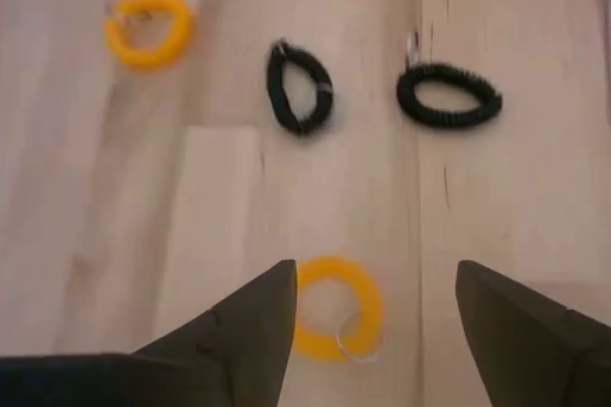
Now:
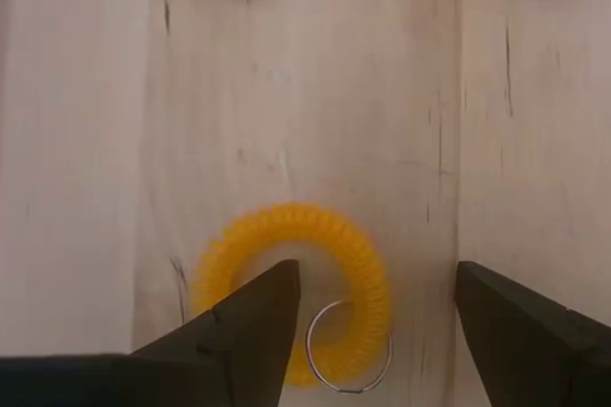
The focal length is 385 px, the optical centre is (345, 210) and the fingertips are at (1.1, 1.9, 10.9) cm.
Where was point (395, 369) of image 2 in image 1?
[387, 348]
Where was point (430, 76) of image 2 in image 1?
[403, 191]
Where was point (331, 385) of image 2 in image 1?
[351, 355]
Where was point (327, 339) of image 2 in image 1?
[346, 334]
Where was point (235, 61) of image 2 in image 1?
[298, 182]
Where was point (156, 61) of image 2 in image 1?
[257, 184]
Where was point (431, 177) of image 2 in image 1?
[405, 246]
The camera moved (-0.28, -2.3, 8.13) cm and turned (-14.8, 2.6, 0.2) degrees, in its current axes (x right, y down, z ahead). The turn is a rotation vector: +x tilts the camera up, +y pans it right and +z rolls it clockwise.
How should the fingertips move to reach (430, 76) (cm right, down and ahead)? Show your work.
Same point in image 1: (403, 191)
Lens distortion: small
With the camera's turn undone = (403, 191) rotated by (14.8, -2.6, -0.2) degrees = (387, 88)
Shift in x = 387 - 430 = -43 px
Pixels from centre = 387 - 345 = 42 px
Depth = (focal length × move right - pixels from centre × move ahead) / shift = (385 × (-0.28) - 42 × 8.13) / (-43) = (-107.8 - 341.46) / (-43) = -449.26 / (-43) = 10.4 cm
Right of the camera = (x - centre x) × depth / focal length = (430 - 345) × 10.4 / 385 = 2.3 cm
Down from the camera = (y - centre y) × depth / focal length = (76 - 210) × 10.4 / 385 = -3.6 cm
Offset = (right, down, depth) - fingertips = (2.3, -3.6, 10.4) - (1.1, 1.9, 10.9) = (1.2, -5.5, -0.5) cm
Between the fingers? no
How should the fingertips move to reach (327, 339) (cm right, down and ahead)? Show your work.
Same point in image 1: (346, 334)
Lens distortion: small
With the camera's turn undone = (346, 334) rotated by (14.8, -2.6, -0.2) degrees = (329, 231)
Shift in y = 231 - 339 = -108 px
Pixels from centre = 231 - 210 = 21 px
Depth = (focal length × move down - pixels from centre × move ahead) / shift = (385 × (-2.3) - 21 × 8.13) / (-108) = (-885.5 - 170.73) / (-108) = -1056.23 / (-108) = 9.8 cm
Right of the camera = (x - centre x) × depth / focal length = (327 - 345) × 9.8 / 385 = -0.5 cm
Down from the camera = (y - centre y) × depth / focal length = (339 - 210) × 9.8 / 385 = 3.3 cm
Offset = (right, down, depth) - fingertips = (-0.5, 3.3, 9.8) - (1.1, 1.9, 10.9) = (-1.6, 1.4, -1.1) cm
Between the fingers? yes
